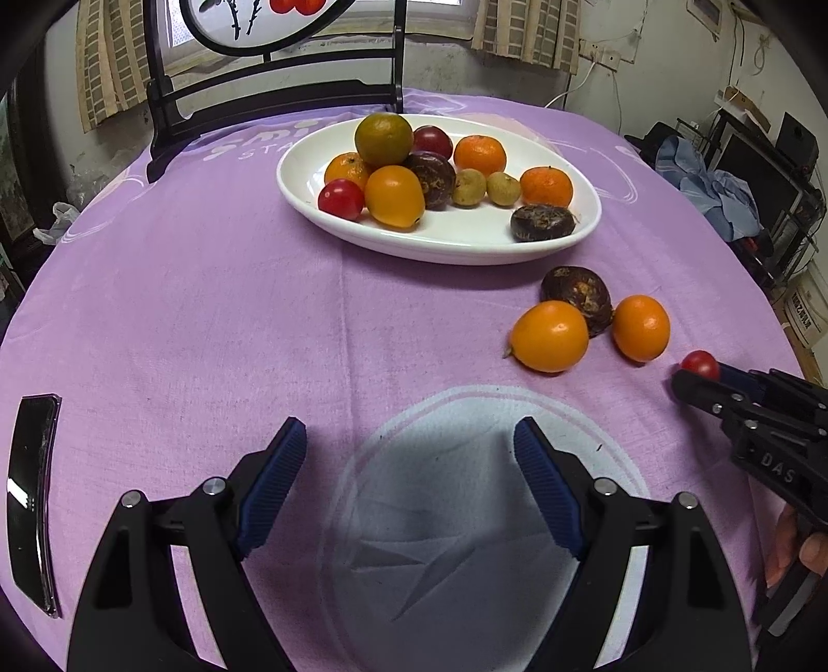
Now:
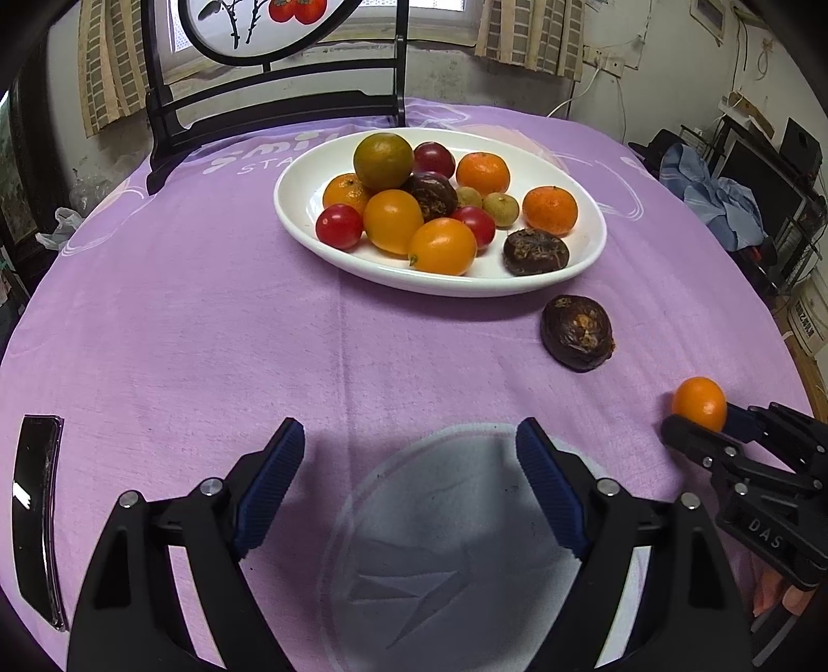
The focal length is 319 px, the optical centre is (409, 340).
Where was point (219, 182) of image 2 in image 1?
[220, 168]
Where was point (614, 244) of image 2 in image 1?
[608, 223]
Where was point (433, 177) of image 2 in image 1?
[432, 154]
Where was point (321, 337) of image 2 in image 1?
[323, 304]
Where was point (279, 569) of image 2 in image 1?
[278, 538]
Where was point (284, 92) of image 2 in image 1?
[283, 82]
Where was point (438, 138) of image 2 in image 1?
[436, 123]
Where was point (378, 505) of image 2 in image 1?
[381, 467]
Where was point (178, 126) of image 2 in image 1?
[177, 116]
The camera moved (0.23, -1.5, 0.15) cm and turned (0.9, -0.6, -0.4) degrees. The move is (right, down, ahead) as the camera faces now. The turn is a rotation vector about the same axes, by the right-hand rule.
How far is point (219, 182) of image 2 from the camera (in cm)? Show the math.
In image 1: (220, 168)
Lens distortion: too large to triangulate
Estimated depth: about 26.6 cm
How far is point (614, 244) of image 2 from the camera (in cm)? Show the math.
In image 1: (608, 223)
Lens distortion: too large to triangulate
Estimated depth: about 23.0 cm
